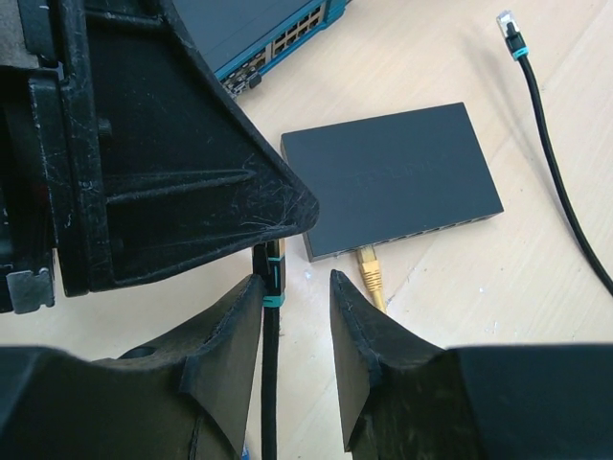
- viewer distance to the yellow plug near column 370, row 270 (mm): 281
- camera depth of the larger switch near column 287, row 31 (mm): 307
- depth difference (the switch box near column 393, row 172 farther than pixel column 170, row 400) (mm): 239
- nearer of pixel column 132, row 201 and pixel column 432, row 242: pixel column 132, row 201
